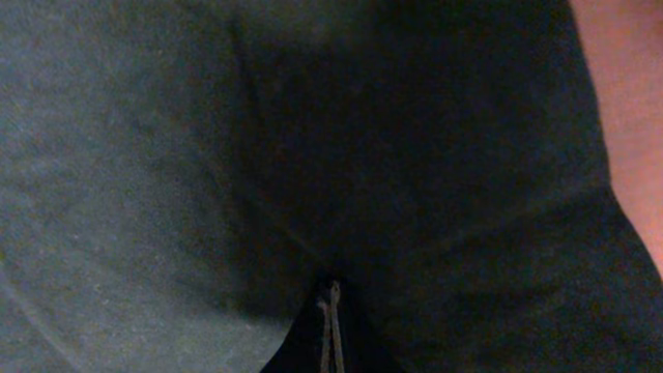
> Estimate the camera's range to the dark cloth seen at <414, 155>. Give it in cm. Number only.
8.3
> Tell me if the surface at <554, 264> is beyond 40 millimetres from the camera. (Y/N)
Y
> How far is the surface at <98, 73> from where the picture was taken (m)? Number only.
0.090
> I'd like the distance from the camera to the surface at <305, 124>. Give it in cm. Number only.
8.5
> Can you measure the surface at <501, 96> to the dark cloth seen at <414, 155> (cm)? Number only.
2.4
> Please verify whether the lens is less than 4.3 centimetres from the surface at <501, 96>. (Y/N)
N
